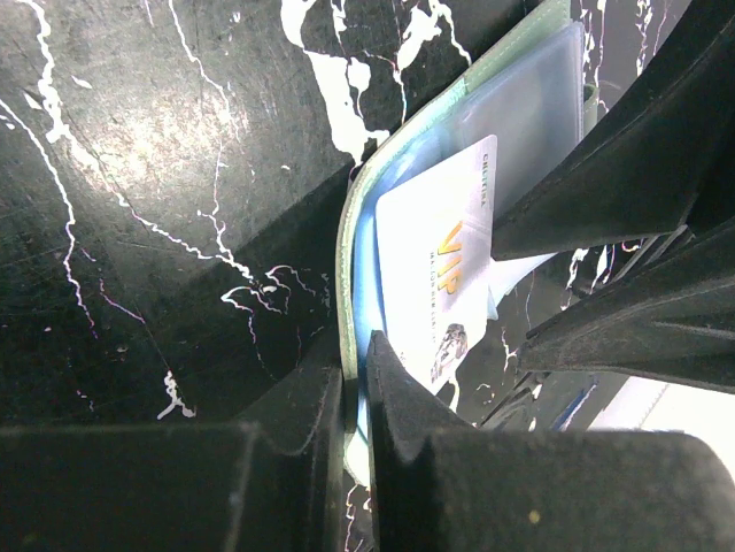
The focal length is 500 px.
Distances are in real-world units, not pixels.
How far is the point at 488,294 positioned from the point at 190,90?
0.133 metres

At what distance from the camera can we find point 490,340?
230 millimetres

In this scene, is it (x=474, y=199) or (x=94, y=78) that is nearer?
(x=94, y=78)

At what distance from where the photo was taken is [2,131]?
0.260ft

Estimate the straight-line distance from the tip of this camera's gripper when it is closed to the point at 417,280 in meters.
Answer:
0.027

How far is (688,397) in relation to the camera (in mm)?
656

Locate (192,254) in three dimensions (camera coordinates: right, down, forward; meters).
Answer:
(-0.039, -0.005, 0.110)

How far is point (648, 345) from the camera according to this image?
0.145m

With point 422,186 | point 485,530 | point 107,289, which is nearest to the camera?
point 485,530

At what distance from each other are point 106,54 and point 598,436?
0.095 m

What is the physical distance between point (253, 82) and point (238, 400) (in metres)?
0.081

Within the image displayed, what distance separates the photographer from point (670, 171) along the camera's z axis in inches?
6.36

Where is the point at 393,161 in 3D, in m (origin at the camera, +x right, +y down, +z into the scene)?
(0.007, -0.032, 0.140)

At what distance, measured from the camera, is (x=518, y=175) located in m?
0.178

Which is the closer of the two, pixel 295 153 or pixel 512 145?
pixel 295 153

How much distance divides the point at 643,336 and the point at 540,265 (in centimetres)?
10.3

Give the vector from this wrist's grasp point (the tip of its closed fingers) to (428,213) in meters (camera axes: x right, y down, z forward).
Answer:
(0.022, -0.038, 0.001)

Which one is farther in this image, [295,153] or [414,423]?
[295,153]

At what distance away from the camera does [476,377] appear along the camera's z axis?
0.233 meters

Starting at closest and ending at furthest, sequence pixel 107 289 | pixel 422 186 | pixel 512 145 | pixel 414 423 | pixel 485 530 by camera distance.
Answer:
pixel 485 530 < pixel 414 423 < pixel 107 289 < pixel 422 186 < pixel 512 145

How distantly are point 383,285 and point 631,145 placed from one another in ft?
0.292

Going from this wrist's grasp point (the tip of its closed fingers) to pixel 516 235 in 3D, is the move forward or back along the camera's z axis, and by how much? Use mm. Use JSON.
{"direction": "forward", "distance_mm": 28}

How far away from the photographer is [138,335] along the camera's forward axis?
0.352 ft

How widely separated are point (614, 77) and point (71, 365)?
245mm

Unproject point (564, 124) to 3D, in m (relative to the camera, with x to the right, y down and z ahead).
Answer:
(0.072, -0.056, 0.183)

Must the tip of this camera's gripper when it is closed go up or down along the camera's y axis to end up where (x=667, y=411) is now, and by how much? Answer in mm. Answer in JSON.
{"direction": "down", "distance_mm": 155}

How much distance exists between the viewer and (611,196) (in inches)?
6.60
